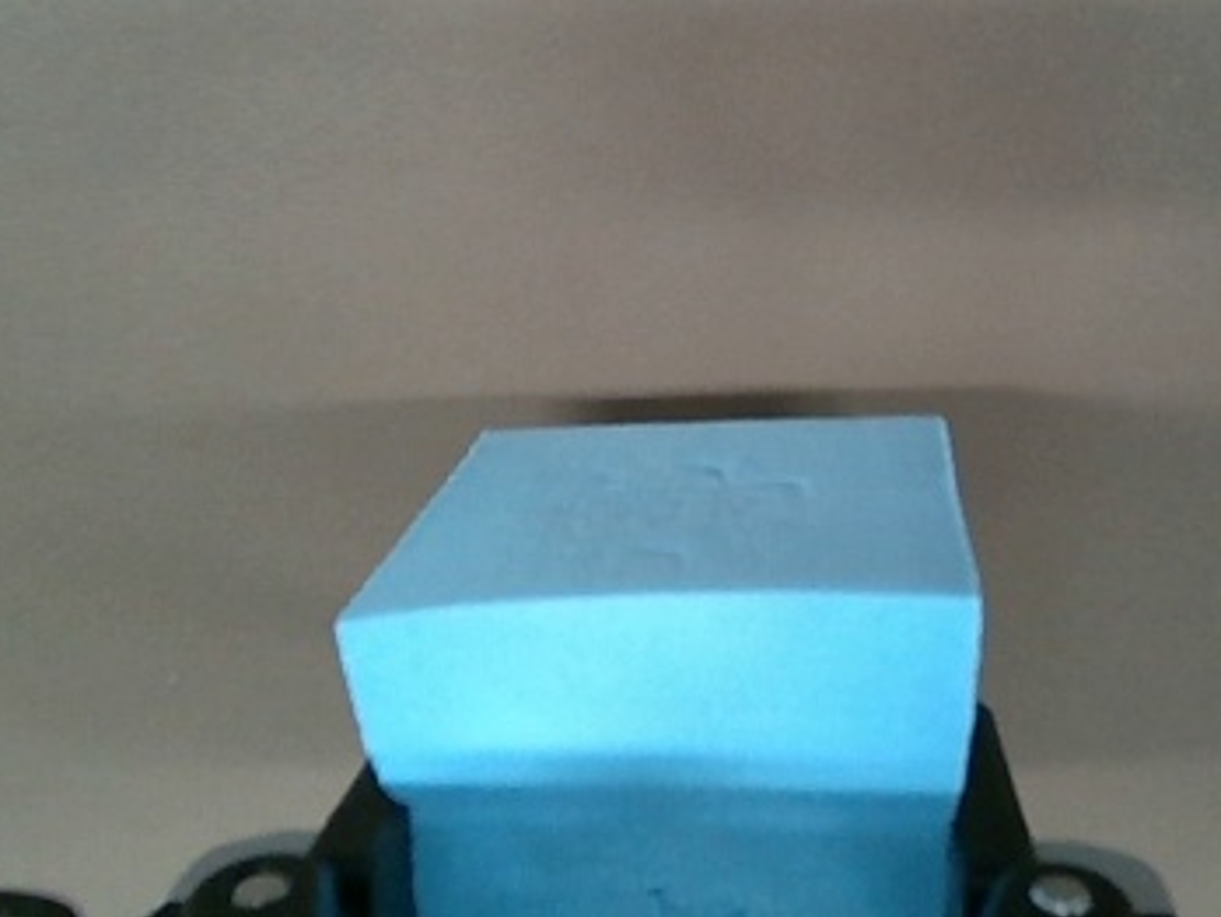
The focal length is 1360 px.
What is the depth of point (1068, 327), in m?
0.199
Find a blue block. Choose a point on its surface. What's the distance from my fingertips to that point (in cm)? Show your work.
Where the fingertips would meet: at (706, 771), depth ≈ 16.4 cm
Blue block: at (666, 659), depth ≈ 12.7 cm
Forward = object depth - fingertip depth = 12.7 - 16.4 = -3.7 cm
Right of the fingertips ≈ -0.1 cm
Down from the fingertips ≈ -2.4 cm
Total distance = sqrt(forward^2 + right^2 + down^2) = sqrt((-3.7)^2 + (-0.1)^2 + (-2.4)^2) = 4.4 cm
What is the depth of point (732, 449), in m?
0.171
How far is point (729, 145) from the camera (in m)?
0.190
